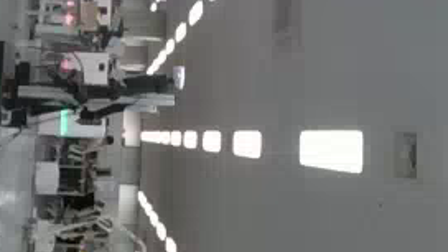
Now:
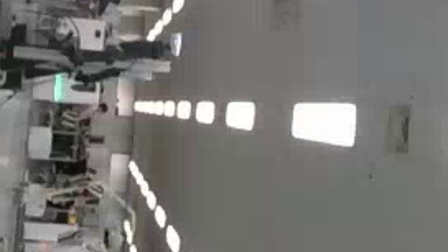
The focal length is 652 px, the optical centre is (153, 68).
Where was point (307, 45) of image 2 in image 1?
[310, 72]
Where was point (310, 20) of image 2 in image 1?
[312, 47]
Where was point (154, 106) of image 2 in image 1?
[160, 136]
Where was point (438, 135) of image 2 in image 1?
[447, 161]
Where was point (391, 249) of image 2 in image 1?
out of view
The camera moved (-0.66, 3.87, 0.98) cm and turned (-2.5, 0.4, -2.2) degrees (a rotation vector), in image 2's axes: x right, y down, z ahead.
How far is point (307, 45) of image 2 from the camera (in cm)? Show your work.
Match in image 1: (310, 72)
Lens distortion: small
Corrected for the turn = (310, 72) rotated by (2.5, -0.4, 2.2) degrees = (306, 49)
Disparity in y = 49 - 45 = 4 px, too small to triangulate
Depth ~ 517.4 cm
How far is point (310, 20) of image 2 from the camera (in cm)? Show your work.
Match in image 1: (312, 47)
Lens distortion: small
Corrected for the turn = (312, 47) rotated by (2.5, -0.4, 2.2) degrees = (309, 25)
Disparity in y = 25 - 20 = 5 px, too small to triangulate
Depth ~ 513.3 cm
